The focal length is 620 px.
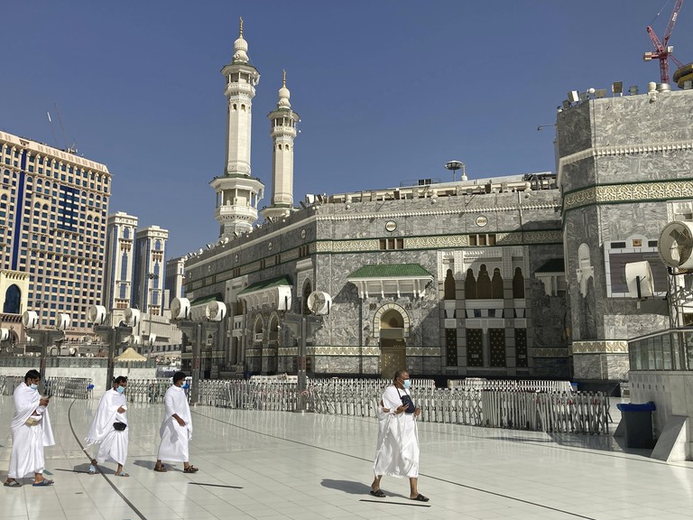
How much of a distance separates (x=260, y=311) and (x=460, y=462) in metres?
28.7

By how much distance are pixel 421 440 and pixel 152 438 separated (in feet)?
19.1

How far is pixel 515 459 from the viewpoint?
1053cm

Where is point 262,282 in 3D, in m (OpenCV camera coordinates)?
(-5.25, 1.38, 38.37)

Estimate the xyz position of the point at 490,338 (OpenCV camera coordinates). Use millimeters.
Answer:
(6946, 3816, 29946)

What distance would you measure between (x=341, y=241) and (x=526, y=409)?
18803 mm

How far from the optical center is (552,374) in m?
28.3

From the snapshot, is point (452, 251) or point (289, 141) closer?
point (452, 251)

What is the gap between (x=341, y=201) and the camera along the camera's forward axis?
33.7 metres

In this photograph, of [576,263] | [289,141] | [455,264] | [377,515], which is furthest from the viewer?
[289,141]

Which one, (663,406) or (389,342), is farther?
(389,342)

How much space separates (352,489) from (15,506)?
3952 millimetres

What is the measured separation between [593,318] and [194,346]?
48.9ft

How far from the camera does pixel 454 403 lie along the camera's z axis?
16578 mm

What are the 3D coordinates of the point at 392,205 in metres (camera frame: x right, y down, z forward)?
(2.36, -2.83, 32.10)

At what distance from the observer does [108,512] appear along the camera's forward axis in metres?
6.60

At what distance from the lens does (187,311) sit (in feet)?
93.3

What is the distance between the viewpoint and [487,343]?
2986 cm

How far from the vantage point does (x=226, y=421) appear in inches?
688

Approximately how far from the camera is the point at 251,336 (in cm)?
3920

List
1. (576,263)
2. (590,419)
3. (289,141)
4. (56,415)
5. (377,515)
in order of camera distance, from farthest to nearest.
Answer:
(289,141)
(576,263)
(56,415)
(590,419)
(377,515)

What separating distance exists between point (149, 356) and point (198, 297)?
7468 mm

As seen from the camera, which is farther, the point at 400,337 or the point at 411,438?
the point at 400,337
